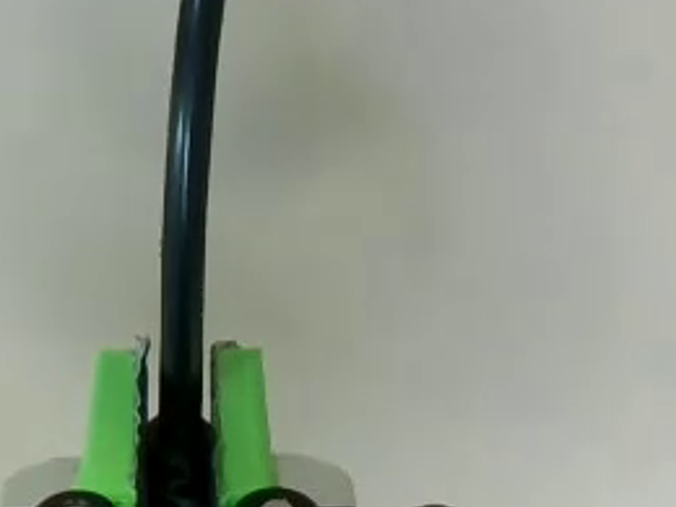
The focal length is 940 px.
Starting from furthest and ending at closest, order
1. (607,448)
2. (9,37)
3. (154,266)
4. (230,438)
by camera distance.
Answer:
(607,448) > (154,266) > (9,37) > (230,438)

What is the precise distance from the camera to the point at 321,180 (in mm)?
267

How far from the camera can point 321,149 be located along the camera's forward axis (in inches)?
10.39

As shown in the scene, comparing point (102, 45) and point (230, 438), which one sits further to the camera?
point (102, 45)

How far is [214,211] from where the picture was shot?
0.878 ft

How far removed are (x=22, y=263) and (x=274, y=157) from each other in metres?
0.082

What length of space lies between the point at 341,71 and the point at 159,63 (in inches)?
2.00

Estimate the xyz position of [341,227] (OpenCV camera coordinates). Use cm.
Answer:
(0.1, -0.7, 27.1)

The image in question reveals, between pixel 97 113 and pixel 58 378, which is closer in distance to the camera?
pixel 97 113

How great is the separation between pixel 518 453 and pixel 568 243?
0.070m

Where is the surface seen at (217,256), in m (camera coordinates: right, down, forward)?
(-0.035, 0.001, 0.272)

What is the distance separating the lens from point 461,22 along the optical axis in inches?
10.04

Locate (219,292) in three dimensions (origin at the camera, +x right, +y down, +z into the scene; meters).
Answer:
(-0.034, 0.012, 0.275)

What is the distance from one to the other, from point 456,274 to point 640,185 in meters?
0.061

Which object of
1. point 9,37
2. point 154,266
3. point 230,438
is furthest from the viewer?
point 154,266

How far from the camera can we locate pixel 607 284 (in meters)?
0.281

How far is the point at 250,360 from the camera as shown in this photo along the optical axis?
0.460 ft

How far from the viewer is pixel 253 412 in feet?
0.425

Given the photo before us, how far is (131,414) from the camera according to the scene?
0.127 metres

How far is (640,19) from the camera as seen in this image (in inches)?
10.12

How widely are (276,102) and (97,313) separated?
8.3 centimetres

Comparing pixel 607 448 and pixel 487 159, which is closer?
pixel 487 159

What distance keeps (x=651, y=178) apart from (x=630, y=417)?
0.078 meters
